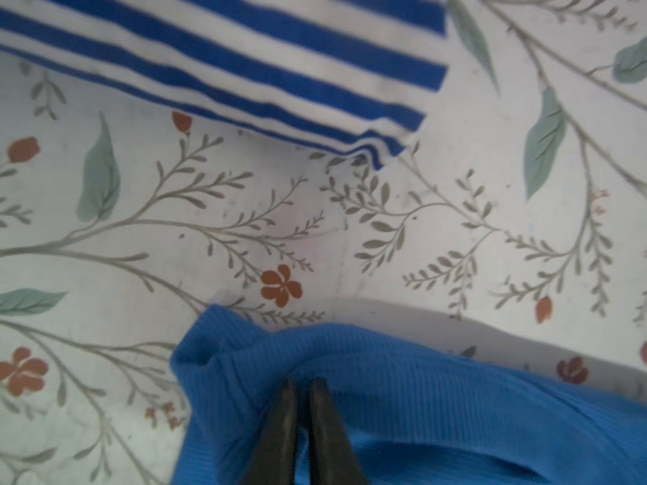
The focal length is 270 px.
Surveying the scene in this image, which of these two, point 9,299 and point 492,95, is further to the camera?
point 492,95

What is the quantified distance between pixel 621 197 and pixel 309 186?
130 millimetres

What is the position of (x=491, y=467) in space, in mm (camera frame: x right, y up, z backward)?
(65, -82, -111)

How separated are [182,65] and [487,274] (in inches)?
4.78

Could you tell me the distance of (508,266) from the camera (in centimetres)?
11.3

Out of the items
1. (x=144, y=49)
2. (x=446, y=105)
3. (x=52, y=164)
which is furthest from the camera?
(x=446, y=105)

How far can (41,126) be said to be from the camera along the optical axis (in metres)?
0.08

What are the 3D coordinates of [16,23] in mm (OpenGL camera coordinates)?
(-71, 48, -58)

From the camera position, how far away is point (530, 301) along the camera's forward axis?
0.12 meters

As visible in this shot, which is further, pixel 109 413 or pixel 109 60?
pixel 109 413

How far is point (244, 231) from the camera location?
0.10m

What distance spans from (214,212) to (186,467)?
0.09 m

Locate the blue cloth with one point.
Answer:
(443, 398)

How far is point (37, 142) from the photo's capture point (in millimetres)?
82

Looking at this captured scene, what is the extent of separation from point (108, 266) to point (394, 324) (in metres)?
0.10

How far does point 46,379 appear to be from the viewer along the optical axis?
0.09m

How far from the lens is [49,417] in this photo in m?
0.09

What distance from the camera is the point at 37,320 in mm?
85
